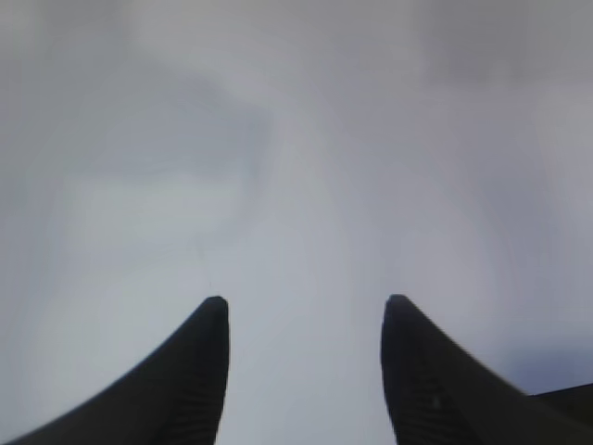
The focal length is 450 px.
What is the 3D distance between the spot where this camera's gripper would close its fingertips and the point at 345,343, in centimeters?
20.4

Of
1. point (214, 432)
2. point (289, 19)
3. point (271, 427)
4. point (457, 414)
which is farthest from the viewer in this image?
point (271, 427)

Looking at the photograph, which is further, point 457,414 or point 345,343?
point 345,343

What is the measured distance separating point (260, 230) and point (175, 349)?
21.6cm

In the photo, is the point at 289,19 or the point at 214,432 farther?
the point at 289,19

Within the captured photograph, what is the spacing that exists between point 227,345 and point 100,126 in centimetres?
23.2

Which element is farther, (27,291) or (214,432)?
(27,291)

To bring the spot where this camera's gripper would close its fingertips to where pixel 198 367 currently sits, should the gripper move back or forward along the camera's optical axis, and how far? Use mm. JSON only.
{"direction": "back", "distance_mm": 30}

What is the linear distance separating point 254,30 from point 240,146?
74mm

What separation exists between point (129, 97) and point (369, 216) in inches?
6.89

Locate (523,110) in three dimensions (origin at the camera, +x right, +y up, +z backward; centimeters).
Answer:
(14.5, 6.2, -29.4)

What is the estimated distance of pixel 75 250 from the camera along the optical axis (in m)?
0.310

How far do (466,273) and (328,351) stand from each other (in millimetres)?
107

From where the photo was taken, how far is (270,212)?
30.4 cm

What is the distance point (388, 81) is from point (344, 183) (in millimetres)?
71

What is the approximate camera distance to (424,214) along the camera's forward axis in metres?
0.302

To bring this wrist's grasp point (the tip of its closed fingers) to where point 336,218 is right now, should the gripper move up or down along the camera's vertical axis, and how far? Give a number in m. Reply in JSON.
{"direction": "up", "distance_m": 0.025}

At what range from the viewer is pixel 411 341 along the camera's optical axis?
0.093m

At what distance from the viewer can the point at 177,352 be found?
89 millimetres

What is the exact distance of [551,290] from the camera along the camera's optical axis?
306mm

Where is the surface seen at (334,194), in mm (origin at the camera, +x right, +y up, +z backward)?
(25, 9, -302)

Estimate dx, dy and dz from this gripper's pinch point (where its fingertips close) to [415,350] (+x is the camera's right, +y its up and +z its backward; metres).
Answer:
(0.021, 0.003, 0.030)

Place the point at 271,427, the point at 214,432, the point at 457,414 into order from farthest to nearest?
the point at 271,427
the point at 214,432
the point at 457,414

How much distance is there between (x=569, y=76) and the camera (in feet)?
0.957

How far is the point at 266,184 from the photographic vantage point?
302 millimetres

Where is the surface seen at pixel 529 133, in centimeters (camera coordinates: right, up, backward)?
(14.9, 4.7, -29.6)

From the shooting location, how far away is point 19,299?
1.032 ft
